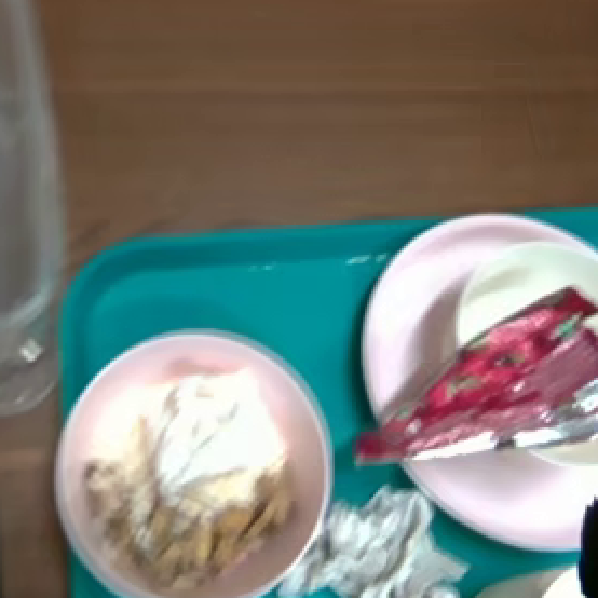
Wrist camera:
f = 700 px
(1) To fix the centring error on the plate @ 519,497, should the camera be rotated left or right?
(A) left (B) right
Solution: B
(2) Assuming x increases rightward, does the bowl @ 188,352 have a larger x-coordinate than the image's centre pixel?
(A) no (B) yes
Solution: A
